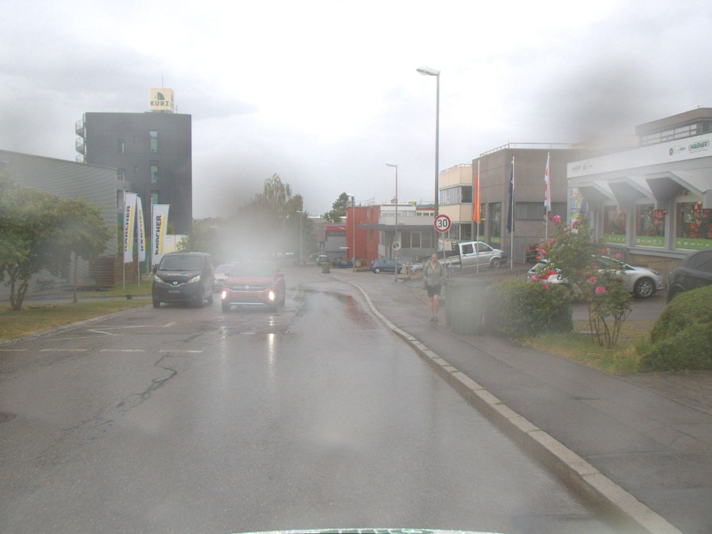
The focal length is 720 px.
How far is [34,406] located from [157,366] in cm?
296

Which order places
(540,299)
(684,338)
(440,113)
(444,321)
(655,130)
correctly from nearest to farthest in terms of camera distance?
(684,338) → (540,299) → (444,321) → (440,113) → (655,130)

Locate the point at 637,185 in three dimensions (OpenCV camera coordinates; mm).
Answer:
(11696, -3221, 30084)

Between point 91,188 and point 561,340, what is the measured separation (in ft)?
141

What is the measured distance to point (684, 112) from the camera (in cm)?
5346

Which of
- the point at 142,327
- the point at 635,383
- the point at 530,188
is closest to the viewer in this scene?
the point at 635,383

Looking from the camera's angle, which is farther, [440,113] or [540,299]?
[440,113]

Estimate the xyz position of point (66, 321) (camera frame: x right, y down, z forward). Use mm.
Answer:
(-7228, 1300, 17811)

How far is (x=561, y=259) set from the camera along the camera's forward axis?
1198 centimetres

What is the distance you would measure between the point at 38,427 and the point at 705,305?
28.0ft

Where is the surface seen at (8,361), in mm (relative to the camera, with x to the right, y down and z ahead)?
(-5278, 1370, 10805)

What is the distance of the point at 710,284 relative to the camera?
35.6 ft

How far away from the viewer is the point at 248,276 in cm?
2308

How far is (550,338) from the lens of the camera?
1214 centimetres

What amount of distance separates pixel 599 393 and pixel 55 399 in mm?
5952

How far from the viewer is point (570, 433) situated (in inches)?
240

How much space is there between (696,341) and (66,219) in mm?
16431

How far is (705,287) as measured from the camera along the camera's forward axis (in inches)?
423

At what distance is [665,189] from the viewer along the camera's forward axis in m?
29.1

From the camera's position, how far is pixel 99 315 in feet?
65.1

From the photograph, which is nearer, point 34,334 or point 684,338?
point 684,338

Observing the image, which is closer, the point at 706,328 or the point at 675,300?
the point at 706,328

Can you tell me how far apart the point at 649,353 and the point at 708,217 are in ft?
75.4
